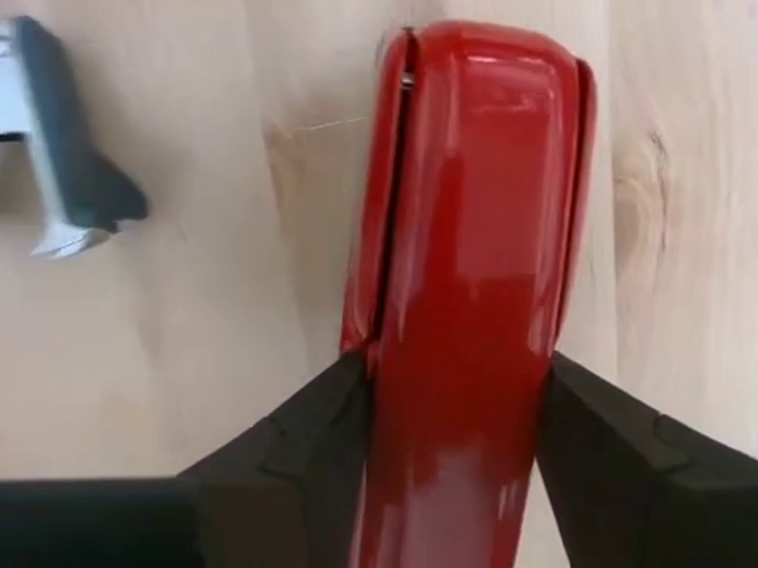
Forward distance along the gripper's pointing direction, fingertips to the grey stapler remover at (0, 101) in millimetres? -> 29 mm along the approach axis.
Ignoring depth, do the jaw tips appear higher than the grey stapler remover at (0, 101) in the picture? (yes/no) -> No.
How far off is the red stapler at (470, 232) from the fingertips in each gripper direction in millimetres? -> I'd say 1 mm right, 33 mm up and 12 mm back.
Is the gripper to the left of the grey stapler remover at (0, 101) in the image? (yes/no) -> No
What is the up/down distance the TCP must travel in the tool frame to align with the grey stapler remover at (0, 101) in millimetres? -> That's 53 mm up, gripper frame.
